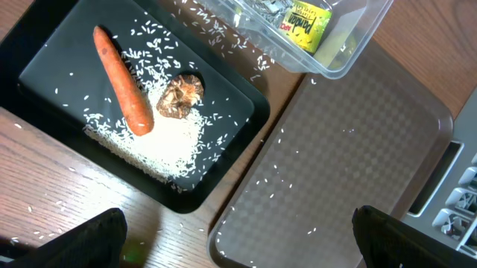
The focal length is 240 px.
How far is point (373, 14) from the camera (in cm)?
27.1
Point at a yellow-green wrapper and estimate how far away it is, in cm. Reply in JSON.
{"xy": [307, 18], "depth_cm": 32.5}
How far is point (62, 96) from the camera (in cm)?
29.0
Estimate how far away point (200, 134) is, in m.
0.333
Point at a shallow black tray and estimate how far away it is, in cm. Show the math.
Location: (47, 47)
Edges: (87, 157), (172, 18)
Apparent size = sqrt((172 - 87)^2 + (157 - 18)^2) = 163 px
True size: about 19.5 cm
Distance = focal length * true size / apparent size = 240 * 19.5 / 163 = 28.7 cm
